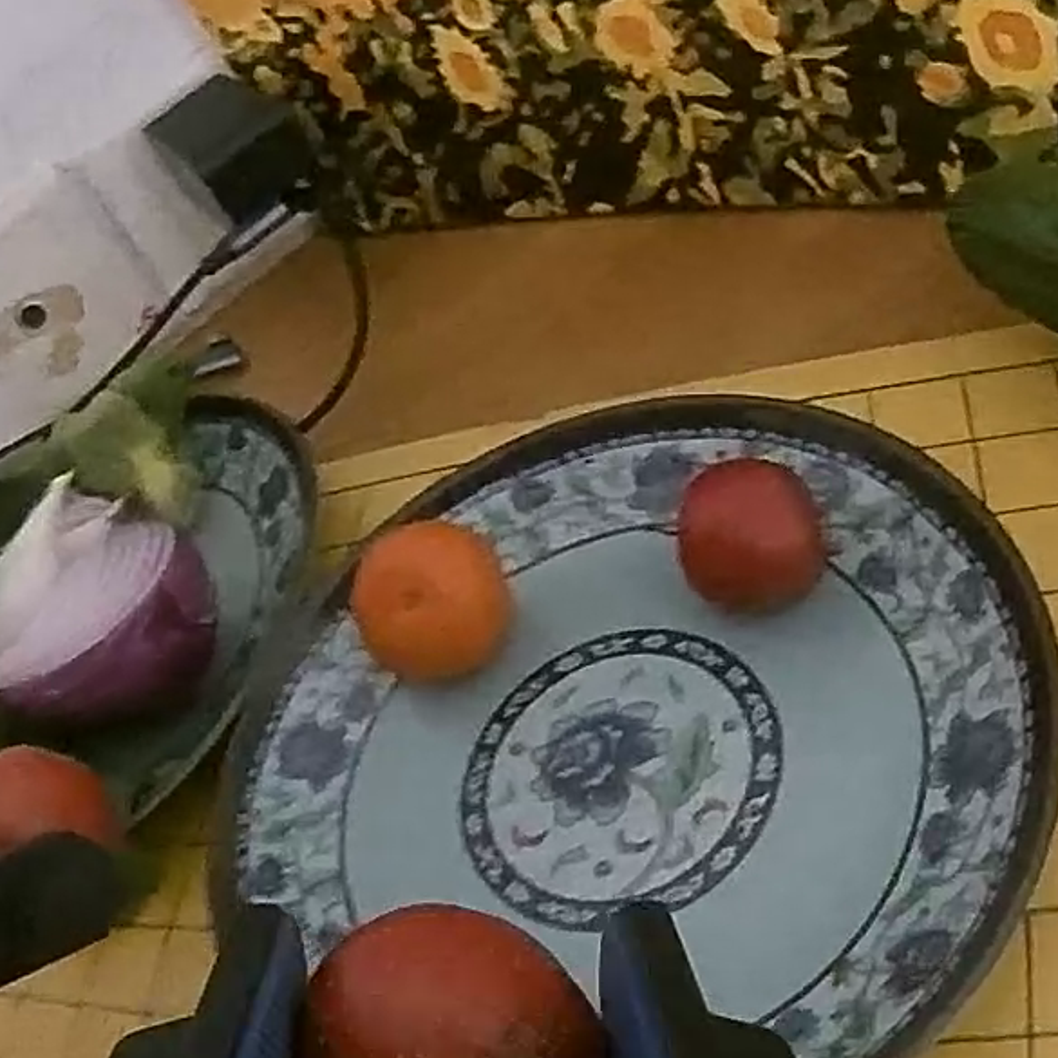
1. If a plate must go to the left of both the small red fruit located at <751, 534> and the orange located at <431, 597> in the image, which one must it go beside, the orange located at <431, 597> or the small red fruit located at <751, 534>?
the orange
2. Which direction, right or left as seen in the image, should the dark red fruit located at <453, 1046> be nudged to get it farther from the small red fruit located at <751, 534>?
left
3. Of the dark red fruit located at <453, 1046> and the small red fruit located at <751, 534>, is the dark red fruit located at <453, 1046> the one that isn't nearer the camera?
no
